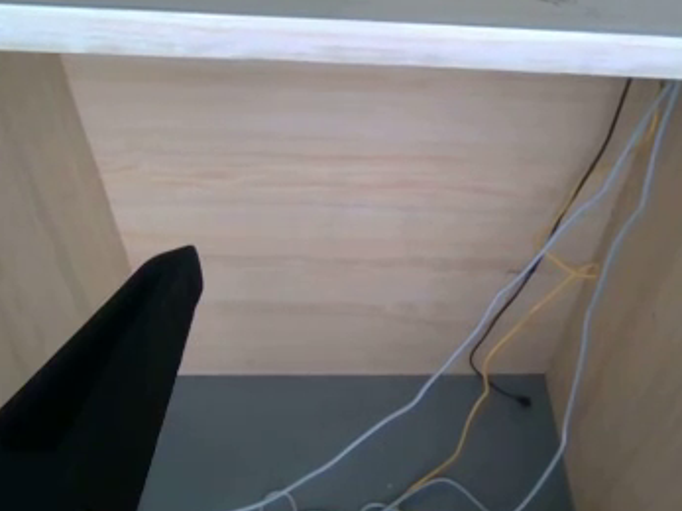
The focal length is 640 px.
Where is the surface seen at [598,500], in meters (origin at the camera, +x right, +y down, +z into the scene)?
(0.408, 0.386, 0.984)

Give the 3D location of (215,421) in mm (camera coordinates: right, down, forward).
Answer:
(-223, 303, 1209)

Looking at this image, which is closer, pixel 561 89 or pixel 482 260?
pixel 561 89

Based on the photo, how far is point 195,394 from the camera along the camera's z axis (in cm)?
124.3

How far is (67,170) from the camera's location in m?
0.840

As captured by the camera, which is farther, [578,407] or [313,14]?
[578,407]

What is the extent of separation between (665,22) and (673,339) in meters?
0.642

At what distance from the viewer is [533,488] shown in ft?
3.614

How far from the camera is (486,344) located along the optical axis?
1181 mm

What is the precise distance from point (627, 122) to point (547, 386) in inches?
22.84

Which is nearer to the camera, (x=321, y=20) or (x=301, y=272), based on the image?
(x=321, y=20)

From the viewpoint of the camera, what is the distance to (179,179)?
3.096 ft

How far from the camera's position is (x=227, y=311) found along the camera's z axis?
1135 millimetres

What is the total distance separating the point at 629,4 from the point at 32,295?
0.679 m

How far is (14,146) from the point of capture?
0.716 meters

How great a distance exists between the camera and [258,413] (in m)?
1.216

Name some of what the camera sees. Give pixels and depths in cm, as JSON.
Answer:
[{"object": "counter", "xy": [170, 8], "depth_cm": 23.8}]

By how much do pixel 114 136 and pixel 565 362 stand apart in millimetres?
808
